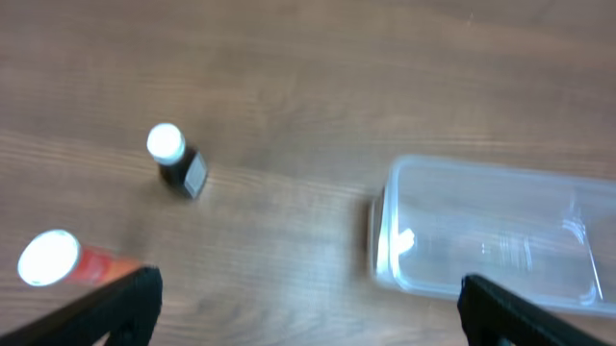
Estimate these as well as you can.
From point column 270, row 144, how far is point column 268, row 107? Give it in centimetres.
6.1 centimetres.
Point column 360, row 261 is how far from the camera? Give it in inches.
14.9 inches.
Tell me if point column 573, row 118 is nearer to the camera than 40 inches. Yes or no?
Yes.
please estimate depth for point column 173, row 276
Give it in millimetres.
348 millimetres.
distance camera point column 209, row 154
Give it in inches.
16.1 inches.
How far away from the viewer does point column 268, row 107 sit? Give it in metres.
0.448 metres.
